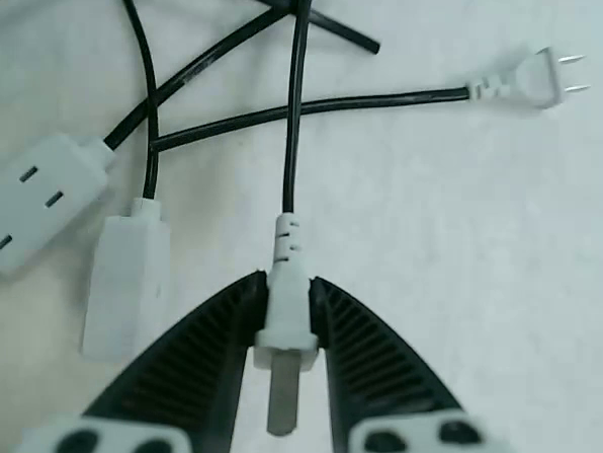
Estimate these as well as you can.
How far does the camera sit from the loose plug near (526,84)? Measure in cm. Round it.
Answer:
20 cm
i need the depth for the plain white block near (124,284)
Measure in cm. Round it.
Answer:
15 cm
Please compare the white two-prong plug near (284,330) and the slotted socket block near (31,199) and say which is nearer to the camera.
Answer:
the white two-prong plug
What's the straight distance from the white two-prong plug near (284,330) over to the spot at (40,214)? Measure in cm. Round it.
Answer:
9 cm
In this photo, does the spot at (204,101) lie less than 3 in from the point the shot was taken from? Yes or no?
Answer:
no
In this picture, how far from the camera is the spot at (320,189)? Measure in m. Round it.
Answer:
0.18 m
